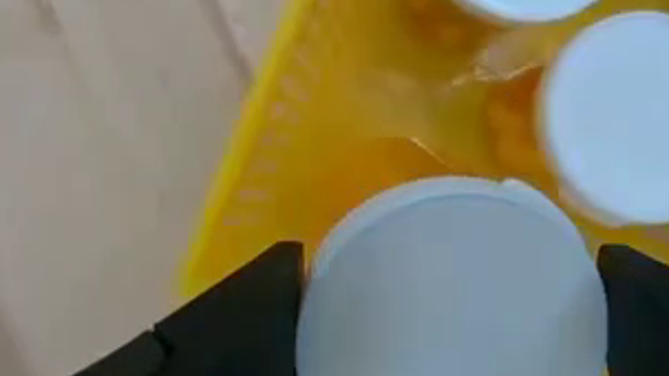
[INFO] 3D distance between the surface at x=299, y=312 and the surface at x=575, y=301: 38 mm.
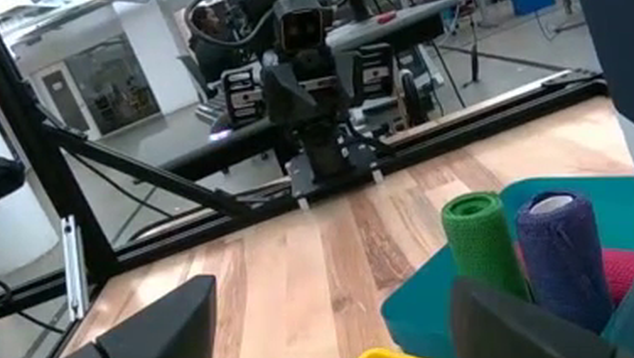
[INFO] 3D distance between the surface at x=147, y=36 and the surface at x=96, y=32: 390 mm.
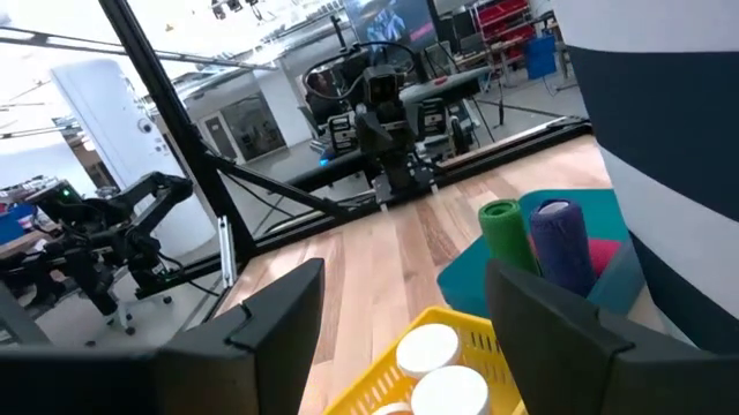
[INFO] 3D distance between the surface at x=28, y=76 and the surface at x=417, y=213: 4697 mm.
